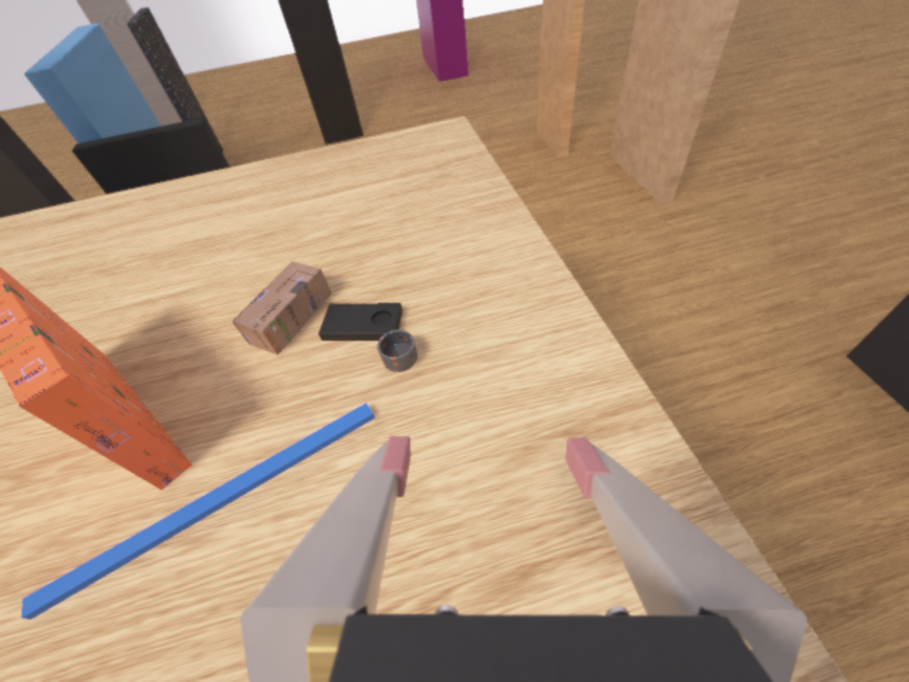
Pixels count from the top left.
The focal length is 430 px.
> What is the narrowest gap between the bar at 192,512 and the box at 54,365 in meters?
0.032
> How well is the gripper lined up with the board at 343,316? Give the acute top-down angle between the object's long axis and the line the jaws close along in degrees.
5
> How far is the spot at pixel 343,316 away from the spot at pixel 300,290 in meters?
0.052
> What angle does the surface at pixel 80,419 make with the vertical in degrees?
0
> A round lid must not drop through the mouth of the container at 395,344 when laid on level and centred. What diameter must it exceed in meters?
0.032
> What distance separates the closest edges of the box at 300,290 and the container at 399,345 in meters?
0.107
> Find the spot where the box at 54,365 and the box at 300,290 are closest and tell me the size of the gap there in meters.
0.110
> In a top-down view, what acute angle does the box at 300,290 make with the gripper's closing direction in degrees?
65
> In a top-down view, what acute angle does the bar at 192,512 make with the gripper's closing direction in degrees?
33
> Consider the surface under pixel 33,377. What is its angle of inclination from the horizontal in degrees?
0
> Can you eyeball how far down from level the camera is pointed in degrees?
50
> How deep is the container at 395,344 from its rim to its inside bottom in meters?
0.018
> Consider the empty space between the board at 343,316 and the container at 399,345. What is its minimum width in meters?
0.005
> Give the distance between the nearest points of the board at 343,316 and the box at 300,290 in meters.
0.017
